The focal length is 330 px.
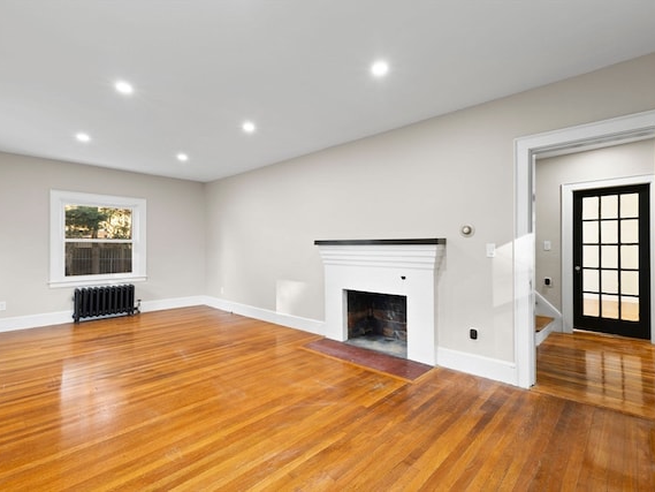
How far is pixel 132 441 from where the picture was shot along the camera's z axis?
2.22 metres

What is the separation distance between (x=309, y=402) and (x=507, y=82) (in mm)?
3136

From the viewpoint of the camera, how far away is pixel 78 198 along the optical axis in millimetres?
5693

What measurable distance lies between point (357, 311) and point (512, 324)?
78.1 inches

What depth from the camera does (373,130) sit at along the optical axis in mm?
3969

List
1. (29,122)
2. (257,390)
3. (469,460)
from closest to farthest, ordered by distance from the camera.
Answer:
(469,460)
(257,390)
(29,122)

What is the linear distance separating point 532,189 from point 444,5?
1815mm

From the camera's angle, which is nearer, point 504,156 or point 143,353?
point 504,156

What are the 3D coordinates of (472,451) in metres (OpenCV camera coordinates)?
(0.91, 1.28, 2.05)

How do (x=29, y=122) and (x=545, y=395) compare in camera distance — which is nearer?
(x=545, y=395)

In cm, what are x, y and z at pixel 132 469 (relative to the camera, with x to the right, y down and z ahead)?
(-111, 128, 194)

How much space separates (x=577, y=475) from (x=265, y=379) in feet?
7.91

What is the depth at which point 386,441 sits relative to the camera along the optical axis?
2157 mm

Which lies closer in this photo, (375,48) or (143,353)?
(375,48)

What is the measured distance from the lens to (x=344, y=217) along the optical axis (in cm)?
448

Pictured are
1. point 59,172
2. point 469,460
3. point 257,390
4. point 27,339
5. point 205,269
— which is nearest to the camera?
point 469,460

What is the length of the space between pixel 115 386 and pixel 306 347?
1.98 metres

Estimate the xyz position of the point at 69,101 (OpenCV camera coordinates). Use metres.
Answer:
(-2.42, -1.35, 3.22)

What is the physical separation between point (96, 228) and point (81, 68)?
4149 mm

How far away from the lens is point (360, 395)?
2813 millimetres

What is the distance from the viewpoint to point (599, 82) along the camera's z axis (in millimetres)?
2570

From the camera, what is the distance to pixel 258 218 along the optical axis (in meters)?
5.83

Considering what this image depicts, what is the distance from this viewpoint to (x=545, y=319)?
4614 mm
